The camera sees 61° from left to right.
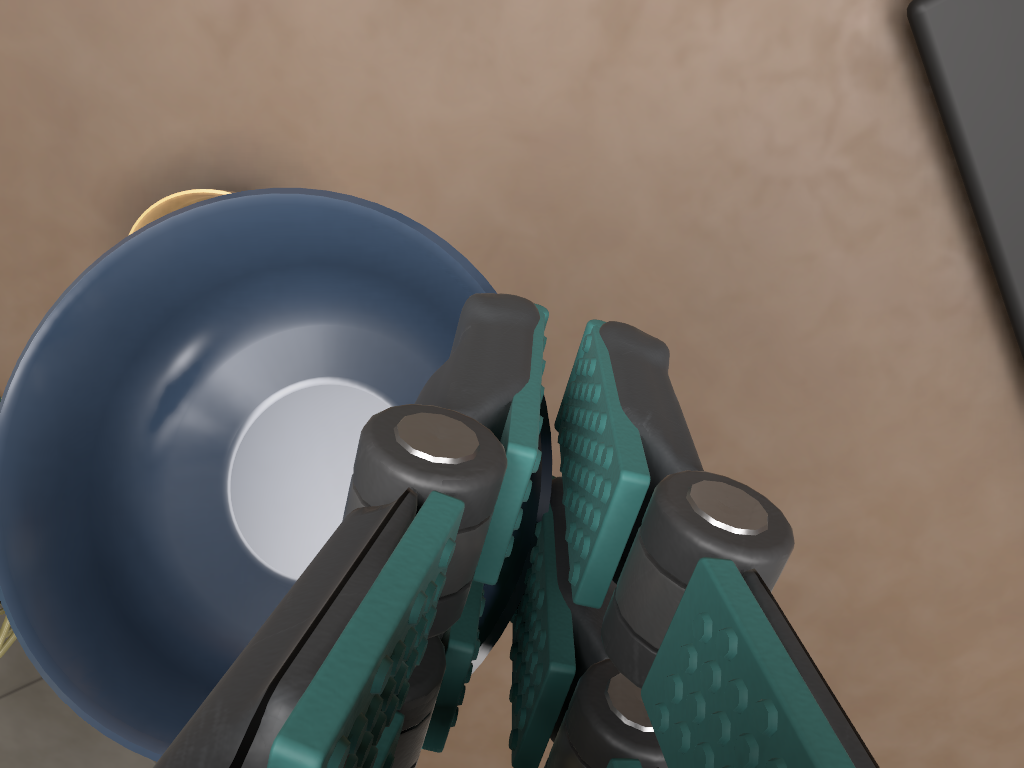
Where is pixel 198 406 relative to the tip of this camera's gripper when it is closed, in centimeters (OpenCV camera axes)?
(-6.8, -1.3, 5.0)

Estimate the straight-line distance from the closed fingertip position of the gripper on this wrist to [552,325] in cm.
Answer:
47.6

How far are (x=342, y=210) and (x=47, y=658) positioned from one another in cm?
9.1

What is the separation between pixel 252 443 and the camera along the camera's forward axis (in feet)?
0.612

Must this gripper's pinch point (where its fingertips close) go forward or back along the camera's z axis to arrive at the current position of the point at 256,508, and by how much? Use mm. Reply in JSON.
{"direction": "forward", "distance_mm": 49}

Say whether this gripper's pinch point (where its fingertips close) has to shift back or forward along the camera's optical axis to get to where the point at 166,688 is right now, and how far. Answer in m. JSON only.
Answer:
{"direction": "forward", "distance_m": 0.021}

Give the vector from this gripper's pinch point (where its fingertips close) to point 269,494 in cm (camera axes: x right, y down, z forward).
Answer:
(-5.3, 0.6, 4.9)

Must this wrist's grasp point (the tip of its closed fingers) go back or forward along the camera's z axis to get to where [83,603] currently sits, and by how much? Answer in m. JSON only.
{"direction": "forward", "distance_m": 0.025}

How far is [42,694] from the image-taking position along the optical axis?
1787 mm

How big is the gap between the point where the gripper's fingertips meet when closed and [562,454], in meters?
0.009

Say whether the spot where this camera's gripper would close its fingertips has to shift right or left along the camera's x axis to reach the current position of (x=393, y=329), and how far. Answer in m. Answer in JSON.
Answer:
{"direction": "left", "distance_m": 0.027}

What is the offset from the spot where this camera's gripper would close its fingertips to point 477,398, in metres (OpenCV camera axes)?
(-0.006, -0.016, -0.030)

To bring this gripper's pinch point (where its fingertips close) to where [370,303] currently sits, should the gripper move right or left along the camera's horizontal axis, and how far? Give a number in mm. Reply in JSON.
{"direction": "left", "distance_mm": 31}

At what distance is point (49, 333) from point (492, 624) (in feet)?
0.311

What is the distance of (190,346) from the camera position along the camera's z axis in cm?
18.2

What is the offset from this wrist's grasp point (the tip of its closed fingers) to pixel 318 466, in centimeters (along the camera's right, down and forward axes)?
(-4.3, 0.0, 4.9)

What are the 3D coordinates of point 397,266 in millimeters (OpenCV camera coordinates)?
(-22, -22, 166)

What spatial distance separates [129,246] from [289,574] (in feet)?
0.235

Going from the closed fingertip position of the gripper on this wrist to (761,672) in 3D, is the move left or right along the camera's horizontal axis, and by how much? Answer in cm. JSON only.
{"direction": "right", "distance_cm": 1.9}

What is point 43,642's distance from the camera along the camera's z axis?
14.8 centimetres
